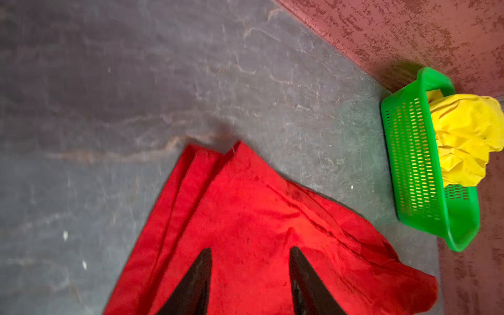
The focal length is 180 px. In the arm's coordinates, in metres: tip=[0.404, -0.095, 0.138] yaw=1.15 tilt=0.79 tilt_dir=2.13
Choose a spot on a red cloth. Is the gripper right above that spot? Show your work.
Red cloth: at (228, 207)
Going straight down, the gripper lands at: (194, 222)
Gap right in the picture ≈ 0.040 m
Gap up in the picture ≈ 0.014 m
Picture right, in the arm's axes = (cos(yaw), sin(yaw)) = (cos(1.15), sin(1.15)) = (0.408, 0.913)
Picture up, in the arm's axes = (-sin(yaw), cos(yaw)) = (-0.913, 0.408)
Move = gap right × picture right + gap up × picture up = 0.040 × (0.408, 0.913) + 0.014 × (-0.913, 0.408) = (0.004, 0.042) m
New position = tip + move = (0.404, -0.095) + (0.004, 0.042) = (0.408, -0.053) m
Length of the move = √(0.004² + 0.042²) = 0.042 m
Lined up (within 0.02 m)? 0.042 ≥ 0.02, so no
